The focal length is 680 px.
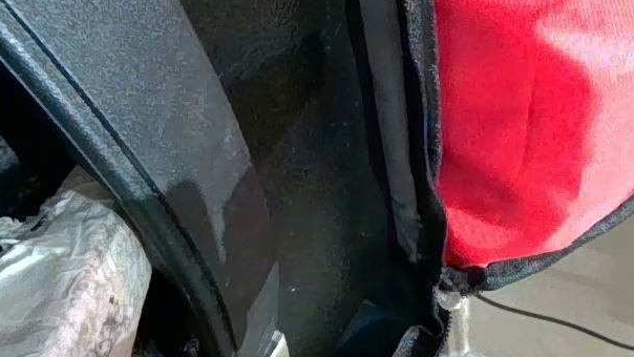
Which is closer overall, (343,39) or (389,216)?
(343,39)

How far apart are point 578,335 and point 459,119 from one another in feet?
1.483

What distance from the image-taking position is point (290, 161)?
0.172m

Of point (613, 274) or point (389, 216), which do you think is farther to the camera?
point (613, 274)

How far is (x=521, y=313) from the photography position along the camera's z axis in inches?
24.82

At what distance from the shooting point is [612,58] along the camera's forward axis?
0.652 feet

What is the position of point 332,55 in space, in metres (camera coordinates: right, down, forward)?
(0.004, -0.031, 0.172)

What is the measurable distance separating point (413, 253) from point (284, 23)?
12.1cm

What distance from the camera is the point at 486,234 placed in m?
0.249

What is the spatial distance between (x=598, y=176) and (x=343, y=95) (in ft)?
0.349

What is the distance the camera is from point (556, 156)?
22.0cm

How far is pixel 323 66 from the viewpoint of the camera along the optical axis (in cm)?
16.9

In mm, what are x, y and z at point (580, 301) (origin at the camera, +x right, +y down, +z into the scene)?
(223, 105, 557)

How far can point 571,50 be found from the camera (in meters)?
0.192

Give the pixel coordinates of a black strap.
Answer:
(115, 109)

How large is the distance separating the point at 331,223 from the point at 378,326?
0.075 m

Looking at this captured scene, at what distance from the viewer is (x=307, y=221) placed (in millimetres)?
189
